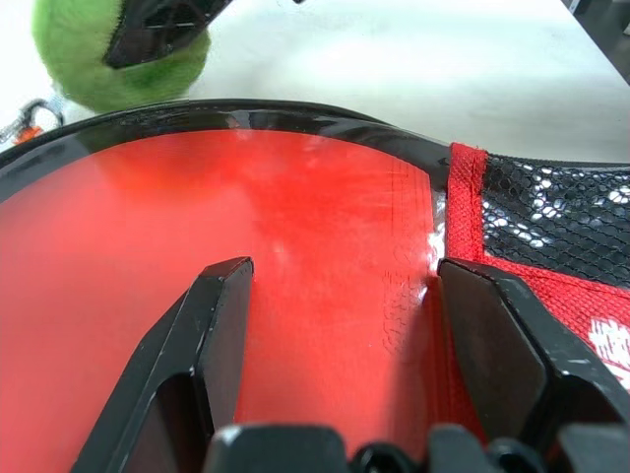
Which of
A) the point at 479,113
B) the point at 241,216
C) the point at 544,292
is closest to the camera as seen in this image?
the point at 544,292

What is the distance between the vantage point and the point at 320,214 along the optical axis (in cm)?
12.9

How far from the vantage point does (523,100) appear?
21.4 centimetres

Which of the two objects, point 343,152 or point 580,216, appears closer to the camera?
point 580,216

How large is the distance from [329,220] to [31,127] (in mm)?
149

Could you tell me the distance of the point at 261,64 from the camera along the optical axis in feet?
0.777

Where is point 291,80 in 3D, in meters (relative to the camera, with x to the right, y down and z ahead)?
(-0.014, -0.092, 0.226)

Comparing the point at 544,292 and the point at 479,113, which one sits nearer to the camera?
the point at 544,292

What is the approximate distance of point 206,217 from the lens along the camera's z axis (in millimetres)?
130

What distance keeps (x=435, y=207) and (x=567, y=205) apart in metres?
0.038

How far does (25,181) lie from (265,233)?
93mm

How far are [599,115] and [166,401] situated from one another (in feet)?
0.802

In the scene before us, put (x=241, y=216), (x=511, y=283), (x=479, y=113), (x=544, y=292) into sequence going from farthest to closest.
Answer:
(x=479, y=113) > (x=241, y=216) > (x=544, y=292) > (x=511, y=283)

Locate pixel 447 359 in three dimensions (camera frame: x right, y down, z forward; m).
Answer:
(0.033, 0.030, 0.096)

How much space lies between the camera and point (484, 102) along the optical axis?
0.212 m

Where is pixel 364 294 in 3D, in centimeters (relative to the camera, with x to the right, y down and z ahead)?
(1.4, 1.6, 10.9)

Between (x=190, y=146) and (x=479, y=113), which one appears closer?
(x=190, y=146)

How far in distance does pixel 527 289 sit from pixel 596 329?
3.3cm

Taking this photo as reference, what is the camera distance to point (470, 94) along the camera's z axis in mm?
218

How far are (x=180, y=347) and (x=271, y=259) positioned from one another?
5.6cm

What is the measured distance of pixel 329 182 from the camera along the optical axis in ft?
0.452

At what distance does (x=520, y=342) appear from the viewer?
6.6 centimetres

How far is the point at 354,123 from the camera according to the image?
150mm
